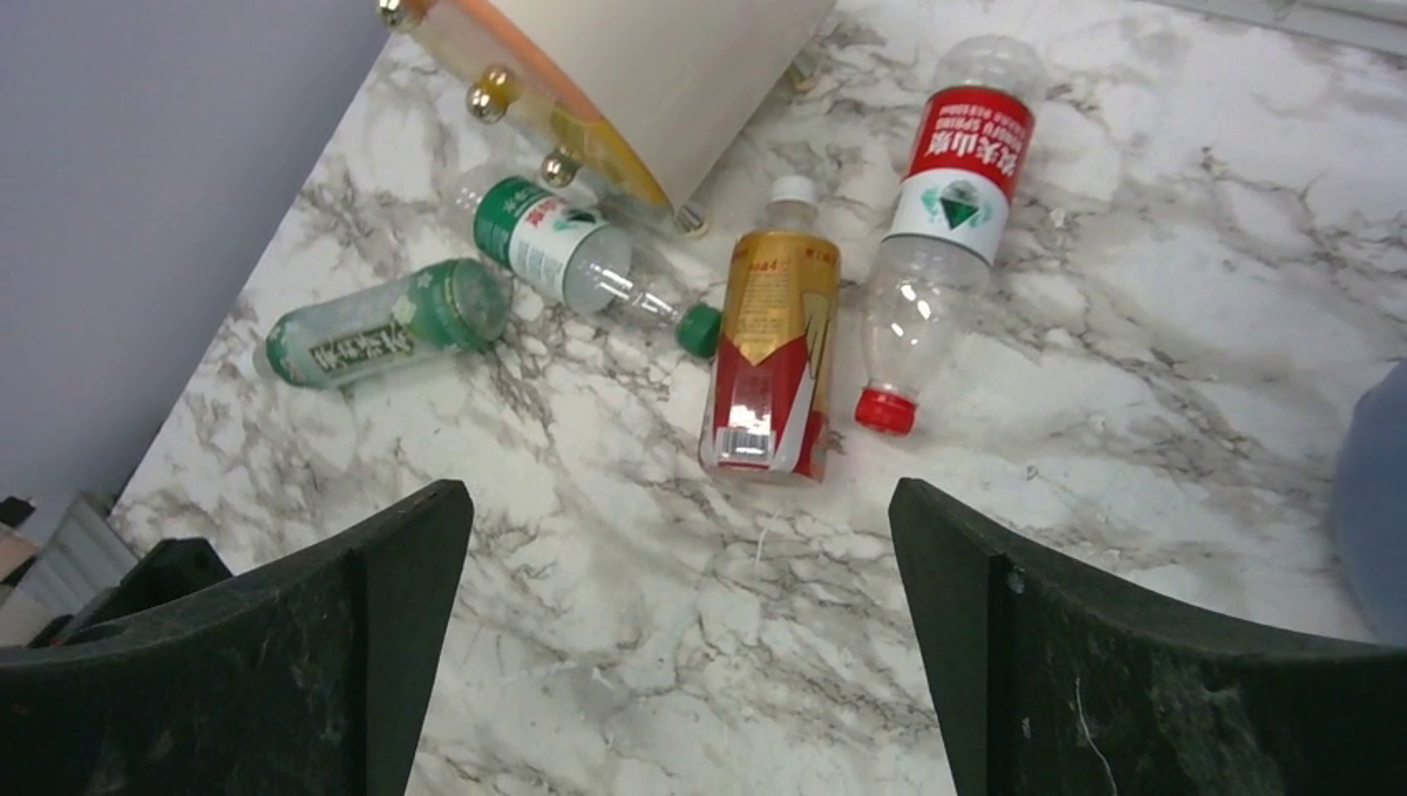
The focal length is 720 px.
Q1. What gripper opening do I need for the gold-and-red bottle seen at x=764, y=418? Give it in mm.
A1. My estimate is 61 mm.

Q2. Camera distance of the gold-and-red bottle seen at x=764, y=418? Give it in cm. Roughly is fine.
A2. I'd say 38 cm.

